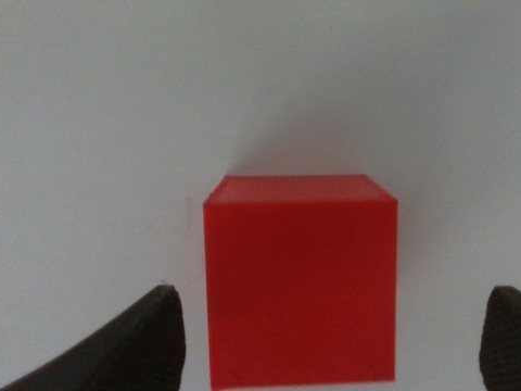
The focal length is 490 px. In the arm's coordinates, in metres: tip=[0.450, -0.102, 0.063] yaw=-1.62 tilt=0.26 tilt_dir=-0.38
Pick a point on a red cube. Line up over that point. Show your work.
Red cube: at (301, 279)
Where the gripper would land: (327, 323)
Error right in the image ≈ -0.007 m
Error up in the image ≈ 0.012 m
Image right, in the arm's axes = (cos(yaw), sin(yaw)) = (cos(-1.62), sin(-1.62)) = (-0.049, -0.999)
Image up, in the arm's axes = (-sin(yaw), cos(yaw)) = (0.999, -0.049)
Move = error right × image right + error up × image up = -0.007 × (-0.049, -0.999) + 0.012 × (0.999, -0.049) = (0.012, 0.006) m
New position = tip + move = (0.450, -0.102) + (0.012, 0.006) = (0.462, -0.096) m
Distance to move = √(0.012² + 0.006²) = 0.013 m
Lined up already (within 0.02 m)? 0.013 < 0.02, so yes
